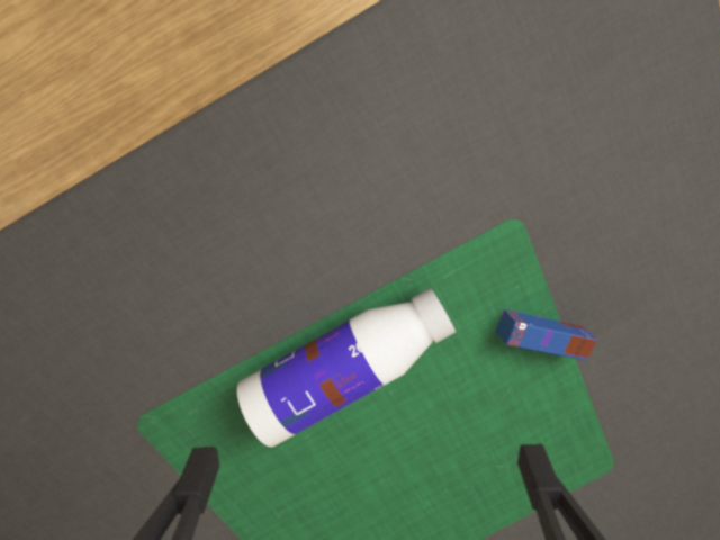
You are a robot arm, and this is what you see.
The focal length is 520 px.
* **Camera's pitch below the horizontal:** 66°
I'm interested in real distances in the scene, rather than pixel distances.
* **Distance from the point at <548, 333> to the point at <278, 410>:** 17.2 centimeters
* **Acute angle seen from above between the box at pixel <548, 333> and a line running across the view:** 17°
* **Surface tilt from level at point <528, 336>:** 0°
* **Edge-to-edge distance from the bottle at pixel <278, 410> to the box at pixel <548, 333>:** 4.0 centimeters
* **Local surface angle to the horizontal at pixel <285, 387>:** 45°
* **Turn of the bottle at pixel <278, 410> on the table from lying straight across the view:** 28°
